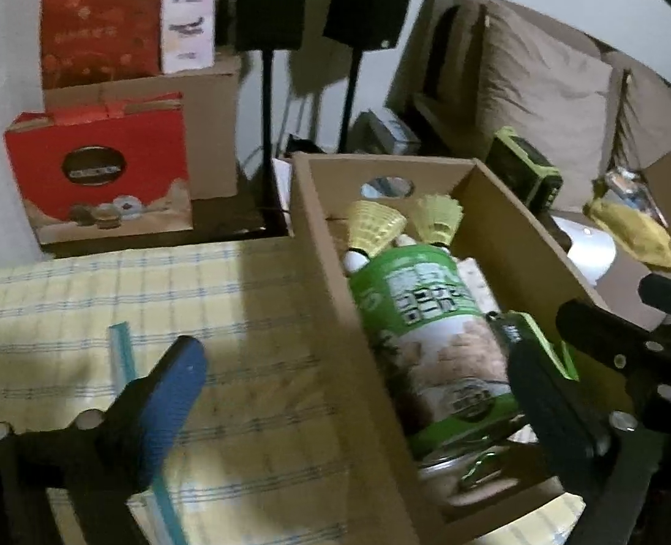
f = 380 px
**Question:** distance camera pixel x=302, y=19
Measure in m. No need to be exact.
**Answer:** 0.57 meters from the camera.

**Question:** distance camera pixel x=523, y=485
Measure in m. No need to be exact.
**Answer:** 0.24 meters from the camera.

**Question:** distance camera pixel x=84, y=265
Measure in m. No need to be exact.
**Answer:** 0.32 meters from the camera.

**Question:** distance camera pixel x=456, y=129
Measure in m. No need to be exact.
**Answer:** 0.77 meters from the camera.

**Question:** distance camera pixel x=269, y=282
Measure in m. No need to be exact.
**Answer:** 0.36 meters from the camera.

